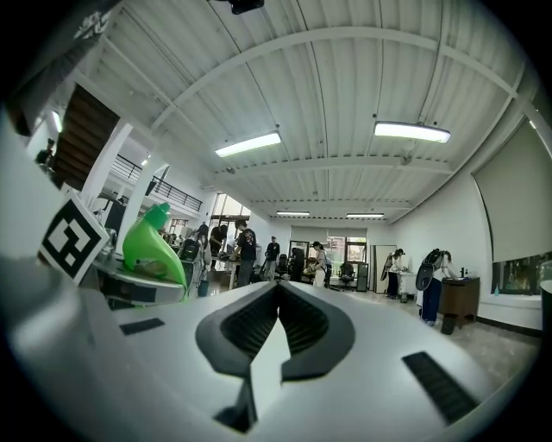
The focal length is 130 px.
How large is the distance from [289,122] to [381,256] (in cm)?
521.8

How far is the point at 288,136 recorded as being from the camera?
190.2 cm

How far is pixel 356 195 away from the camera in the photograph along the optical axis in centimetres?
329.1

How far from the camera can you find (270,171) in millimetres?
2569

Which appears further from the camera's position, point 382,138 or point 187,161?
point 187,161

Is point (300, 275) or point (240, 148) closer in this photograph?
point (240, 148)

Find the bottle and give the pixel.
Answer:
[153, 245]

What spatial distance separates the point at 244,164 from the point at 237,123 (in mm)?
1052

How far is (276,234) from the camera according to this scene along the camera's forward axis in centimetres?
544.3

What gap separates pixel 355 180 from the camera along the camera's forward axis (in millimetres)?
2689

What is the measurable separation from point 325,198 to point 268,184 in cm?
171.0

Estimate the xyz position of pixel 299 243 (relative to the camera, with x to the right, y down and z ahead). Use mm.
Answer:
(860, 1042, 5166)

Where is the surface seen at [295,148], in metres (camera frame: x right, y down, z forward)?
(0.297, -1.227, 2.112)

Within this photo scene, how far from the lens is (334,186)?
119.87 inches

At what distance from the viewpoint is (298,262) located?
4409 mm

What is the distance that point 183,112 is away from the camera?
1.45 meters

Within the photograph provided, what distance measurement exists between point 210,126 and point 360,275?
5.96m
